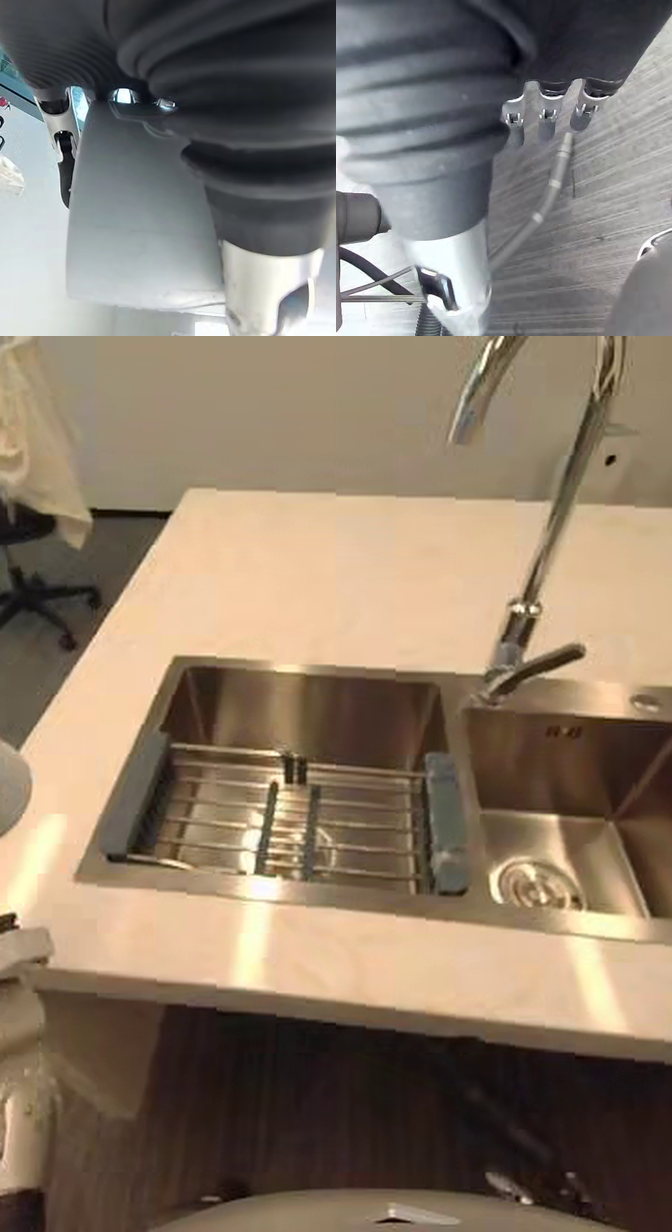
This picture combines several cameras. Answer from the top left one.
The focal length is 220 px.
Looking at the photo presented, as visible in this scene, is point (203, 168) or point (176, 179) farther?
point (176, 179)

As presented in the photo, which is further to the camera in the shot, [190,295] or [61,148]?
[61,148]

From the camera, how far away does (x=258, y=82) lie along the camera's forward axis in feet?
0.144

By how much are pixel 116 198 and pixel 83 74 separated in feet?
0.129

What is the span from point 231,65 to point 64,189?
0.121 meters

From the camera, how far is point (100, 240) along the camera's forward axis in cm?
7.1

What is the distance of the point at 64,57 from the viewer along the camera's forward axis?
2.13 inches

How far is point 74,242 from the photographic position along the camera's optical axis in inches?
2.71

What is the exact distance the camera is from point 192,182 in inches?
3.05

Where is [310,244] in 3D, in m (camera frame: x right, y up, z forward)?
(0.033, -0.018, 0.055)

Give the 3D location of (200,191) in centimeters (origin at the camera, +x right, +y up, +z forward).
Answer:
(1.1, -0.8, 7.6)

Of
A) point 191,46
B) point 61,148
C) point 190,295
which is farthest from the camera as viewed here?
point 61,148

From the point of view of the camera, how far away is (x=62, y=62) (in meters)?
0.056

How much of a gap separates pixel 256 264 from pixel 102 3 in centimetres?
6.6

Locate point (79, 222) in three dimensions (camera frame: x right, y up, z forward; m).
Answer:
(-0.029, -0.018, 0.071)

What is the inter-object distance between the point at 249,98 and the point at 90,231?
60mm

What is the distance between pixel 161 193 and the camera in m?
0.075

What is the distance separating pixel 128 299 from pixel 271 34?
0.073 meters

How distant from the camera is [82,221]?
7.2 centimetres

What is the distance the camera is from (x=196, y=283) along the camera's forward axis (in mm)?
68

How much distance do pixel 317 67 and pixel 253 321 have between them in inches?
2.31

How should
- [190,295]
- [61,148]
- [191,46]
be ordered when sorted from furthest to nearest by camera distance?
[61,148]
[190,295]
[191,46]

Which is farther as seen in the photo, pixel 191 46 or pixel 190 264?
pixel 190 264
